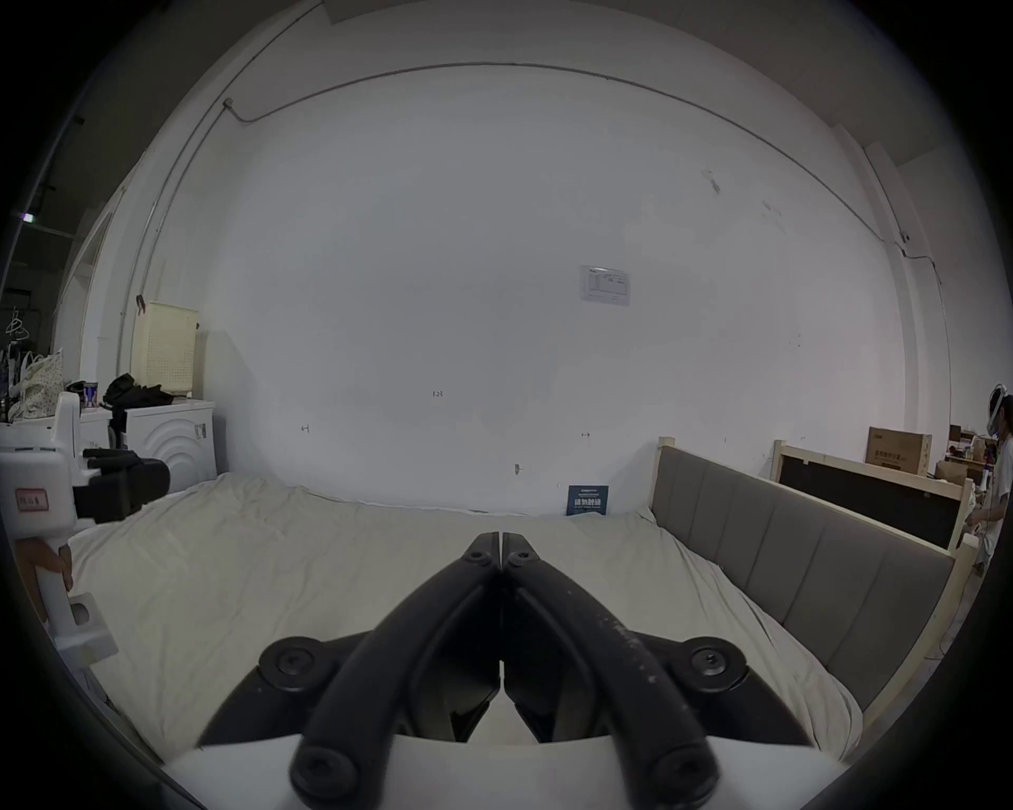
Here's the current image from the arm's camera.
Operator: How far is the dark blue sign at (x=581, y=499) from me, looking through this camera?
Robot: roughly 1224 mm
